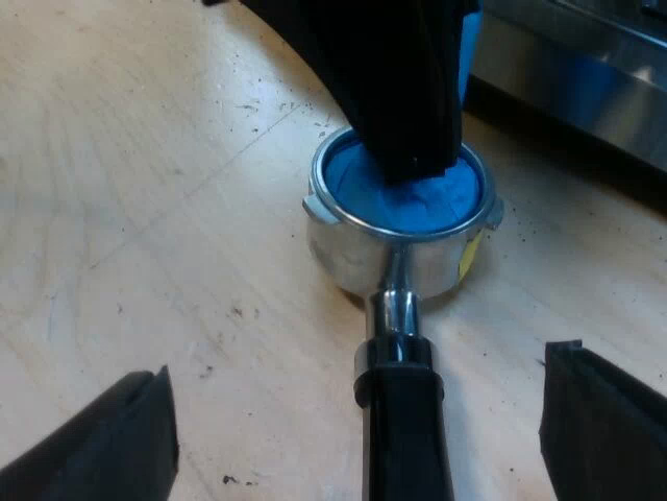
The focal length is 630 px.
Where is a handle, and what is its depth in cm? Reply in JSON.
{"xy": [399, 397], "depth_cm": 17.8}
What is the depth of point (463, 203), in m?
0.196
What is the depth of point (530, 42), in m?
0.232
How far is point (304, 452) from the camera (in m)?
0.195
